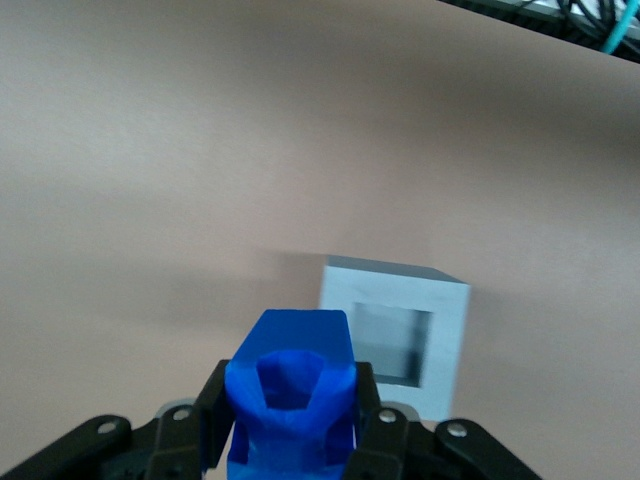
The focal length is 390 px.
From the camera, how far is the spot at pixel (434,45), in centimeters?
about 31.0 centimeters

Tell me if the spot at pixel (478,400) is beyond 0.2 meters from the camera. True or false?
true

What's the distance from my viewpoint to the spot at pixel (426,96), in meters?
about 0.313 meters

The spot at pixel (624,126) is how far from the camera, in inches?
about 12.5 inches

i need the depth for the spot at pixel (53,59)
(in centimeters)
about 30.7 centimeters

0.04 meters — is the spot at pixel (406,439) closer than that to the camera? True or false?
false

